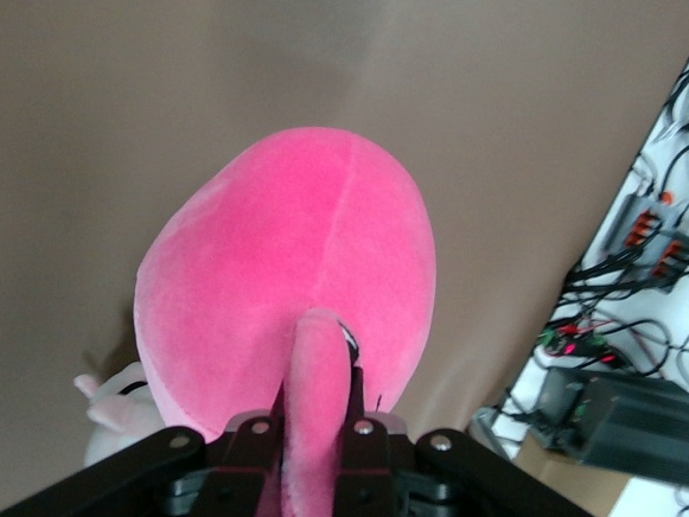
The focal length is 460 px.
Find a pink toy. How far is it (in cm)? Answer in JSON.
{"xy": [306, 235], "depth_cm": 18.9}
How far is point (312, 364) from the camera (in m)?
0.139
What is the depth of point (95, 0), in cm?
50.0
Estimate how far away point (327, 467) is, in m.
0.114
